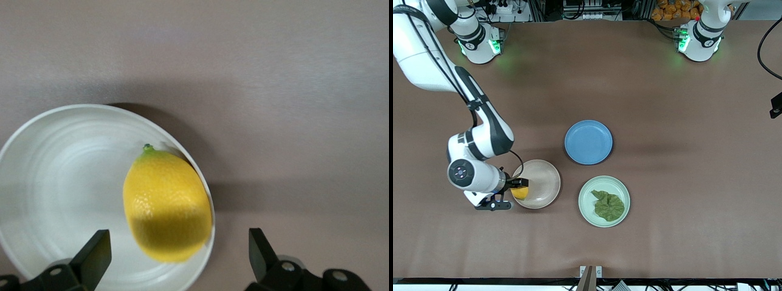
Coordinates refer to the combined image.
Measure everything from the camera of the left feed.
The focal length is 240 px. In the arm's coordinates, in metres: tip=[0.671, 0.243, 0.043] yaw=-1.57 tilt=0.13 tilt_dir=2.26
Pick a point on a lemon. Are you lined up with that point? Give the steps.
Lemon: at (167, 206)
Going straight down, the gripper lands at: (180, 231)
Offset right in the picture ≈ -0.007 m
Offset up in the picture ≈ 0.020 m
Picture right, in the arm's axes = (cos(yaw), sin(yaw)) = (cos(-1.57), sin(-1.57)) = (0.001, -1.000)
Picture up, in the arm's axes = (-sin(yaw), cos(yaw)) = (1.000, 0.001)
Move = offset right × picture right + offset up × picture up = -0.007 × (0.001, -1.000) + 0.020 × (1.000, 0.001) = (0.020, 0.007) m
Goal = tip + move = (0.671, 0.243) + (0.020, 0.007) = (0.691, 0.250) m
Length of the move = √(0.020² + 0.007²) = 0.021 m
Lined up (within 0.02 m)? 0.021 ≥ 0.02, so no
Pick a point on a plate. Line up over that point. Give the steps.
Plate: at (61, 182)
Going straight down, the gripper lands at: (180, 231)
Offset right in the picture ≈ -0.120 m
Offset up in the picture ≈ 0.016 m
Picture right, in the arm's axes = (cos(yaw), sin(yaw)) = (cos(-1.57), sin(-1.57)) = (0.001, -1.000)
Picture up, in the arm's axes = (-sin(yaw), cos(yaw)) = (1.000, 0.001)
Move = offset right × picture right + offset up × picture up = -0.120 × (0.001, -1.000) + 0.016 × (1.000, 0.001) = (0.016, 0.120) m
Goal = tip + move = (0.671, 0.243) + (0.016, 0.120) = (0.687, 0.363) m
Length of the move = √(0.016² + 0.120²) = 0.121 m
Already lined up (within 0.02 m)? 0.121 ≥ 0.02, so no
